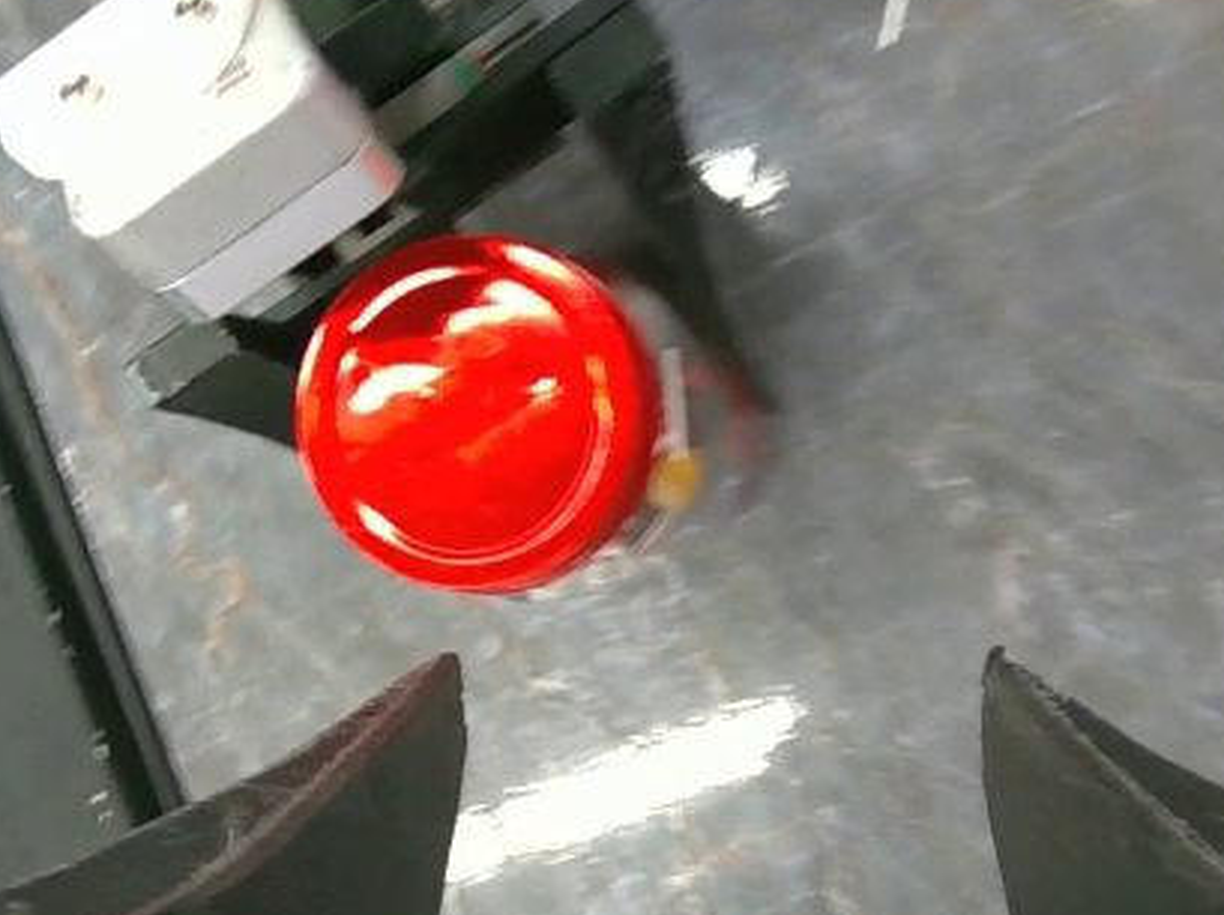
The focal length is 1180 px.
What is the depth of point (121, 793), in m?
0.359
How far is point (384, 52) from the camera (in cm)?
16.4
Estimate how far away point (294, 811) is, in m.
0.097
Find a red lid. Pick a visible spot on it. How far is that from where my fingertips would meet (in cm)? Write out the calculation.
Where the fingertips would meet: at (722, 695), depth ≈ 14.9 cm
Red lid: at (480, 402), depth ≈ 20.4 cm
Forward = object depth - fingertip depth = 20.4 - 14.9 = 5.5 cm
Right of the fingertips ≈ -4.3 cm
Down from the fingertips ≈ -4.3 cm
Distance = √(forward² + right² + down²) = √(5.5² + (-4.3)² + (-4.3)²) = 8.2 cm
